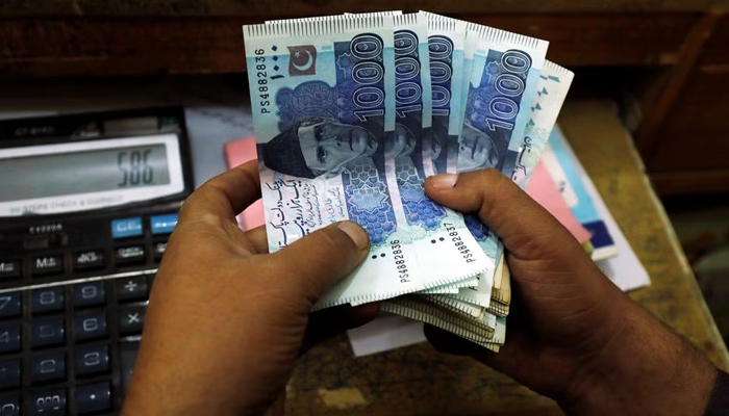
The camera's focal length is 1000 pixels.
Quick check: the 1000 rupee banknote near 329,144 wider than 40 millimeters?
yep
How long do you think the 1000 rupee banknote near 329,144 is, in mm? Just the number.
146
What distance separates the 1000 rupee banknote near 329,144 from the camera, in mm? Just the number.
518
